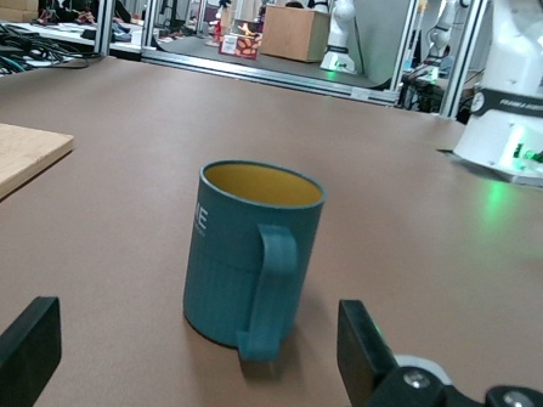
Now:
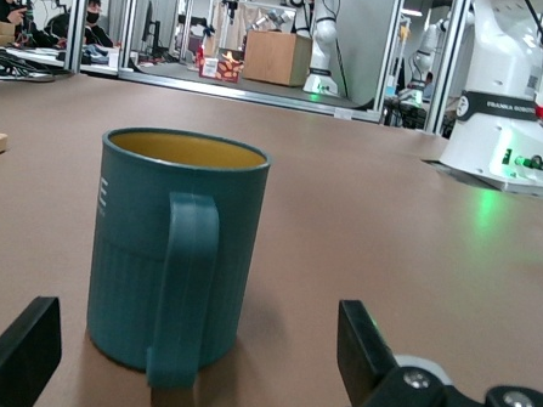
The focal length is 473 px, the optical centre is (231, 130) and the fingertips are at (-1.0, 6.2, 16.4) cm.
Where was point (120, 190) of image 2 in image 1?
[219, 219]
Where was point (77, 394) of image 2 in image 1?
[189, 365]
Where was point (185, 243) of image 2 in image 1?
[274, 265]
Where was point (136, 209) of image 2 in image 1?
[231, 235]
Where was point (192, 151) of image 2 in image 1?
[268, 186]
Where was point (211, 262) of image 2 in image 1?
[292, 278]
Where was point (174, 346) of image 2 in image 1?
[264, 333]
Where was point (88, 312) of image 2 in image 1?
[184, 302]
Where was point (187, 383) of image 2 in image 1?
[271, 358]
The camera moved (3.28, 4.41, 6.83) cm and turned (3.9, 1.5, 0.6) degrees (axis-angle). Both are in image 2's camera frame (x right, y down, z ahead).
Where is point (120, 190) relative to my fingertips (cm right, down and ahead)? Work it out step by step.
Match in image 1: (219, 219)
Lens distortion: small
With the camera's turn undone = (219, 219) rotated by (-3.9, -1.5, -0.6) degrees = (207, 253)
Disparity in x = 207 − 120 = 87 px
Pixels from centre = 207 − 231 = -24 px
Depth = (focal length × move right − pixels from centre × move ahead) ÷ disparity = (473 × 3.28 − (-24) × 6.83) ÷ 87 = (1551.44 − (-163.92)) ÷ 87 = 1715.36 ÷ 87 = 19.7 cm
Right of the camera = (x − centre x) × depth ÷ focal length = (120 − 231) × 19.7 ÷ 473 = -4.6 cm
Down from the camera = (y − centre y) × depth ÷ focal length = (190 − 130) × 19.7 ÷ 473 = 2.5 cm
Offset = (right, down, depth) − fingertips = (-4.6, 2.5, 19.7) − (-1.0, 6.2, 16.4) = (-3.6, -3.7, 3.3) cm
Is that point where the fingertips would close? no
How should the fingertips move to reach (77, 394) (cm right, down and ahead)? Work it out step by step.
Match in image 1: (189, 365)
Lens distortion: small
With the camera's turn undone = (189, 365) rotated by (-3.9, -1.5, -0.6) degrees = (177, 408)
Disparity in x = 177 − 77 = 100 px
Pixels from centre = 177 − 231 = -54 px
Depth = (focal length × move right − pixels from centre × move ahead) ÷ disparity = (473 × 3.28 − (-54) × 6.83) ÷ 100 = (1551.44 − (-368.82)) ÷ 100 = 1920.26 ÷ 100 = 19.2 cm
Right of the camera = (x − centre x) × depth ÷ focal length = (77 − 231) × 19.2 ÷ 473 = -6.3 cm
Down from the camera = (y − centre y) × depth ÷ focal length = (394 − 130) × 19.2 ÷ 473 = 10.7 cm
Offset = (right, down, depth) − fingertips = (-6.3, 10.7, 19.2) − (-1.0, 6.2, 16.4) = (-5.3, 4.5, 2.8) cm
Is that point where the fingertips would close? no
